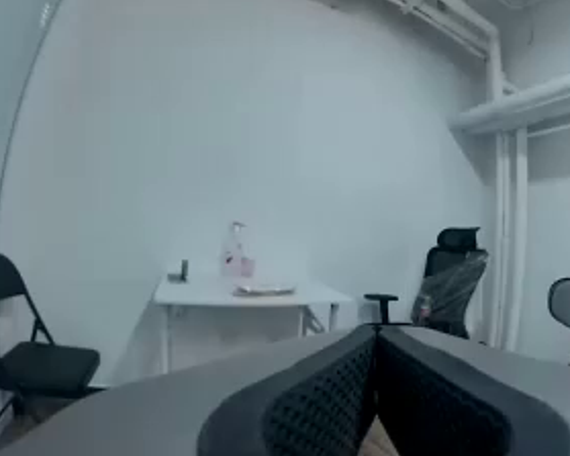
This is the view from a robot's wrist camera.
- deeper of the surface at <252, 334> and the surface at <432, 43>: the surface at <432, 43>
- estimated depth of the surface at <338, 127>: 1.96 m
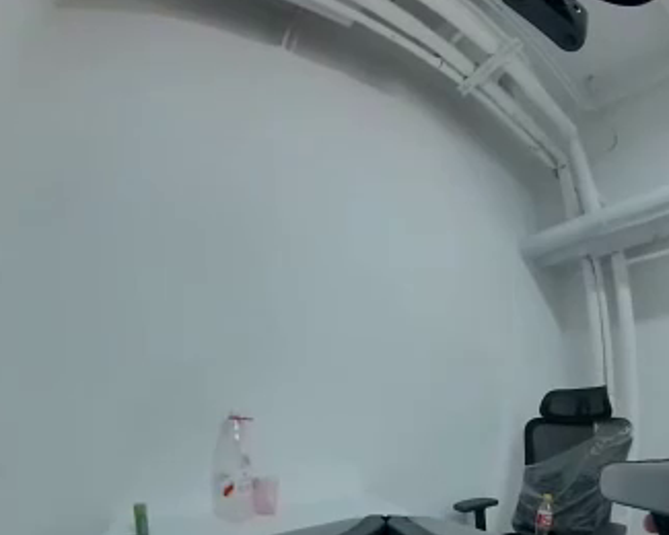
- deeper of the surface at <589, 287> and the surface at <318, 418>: the surface at <589, 287>
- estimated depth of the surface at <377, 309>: 1.17 m
